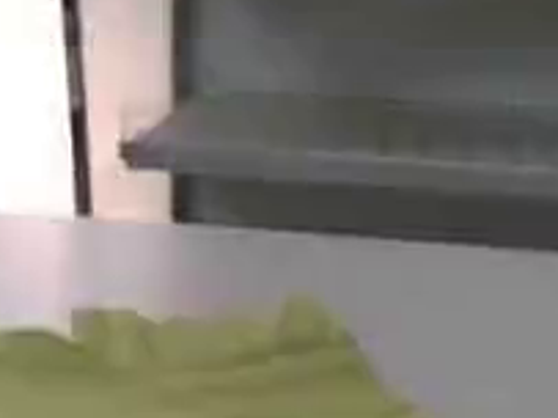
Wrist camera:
Next, the distance between the point at (x=369, y=301) and the point at (x=388, y=39). (Unit: feet) Leave out the unit.
3.4

Where along the depth axis is the point at (x=399, y=50), counting from the camera in feet? Leave out the unit.
5.1

Which one is more in the foreground, the point at (x=397, y=119) or the point at (x=369, y=301)?
point at (x=369, y=301)

which of the point at (x=333, y=28) and the point at (x=309, y=155) does the camera see from farther away
point at (x=333, y=28)

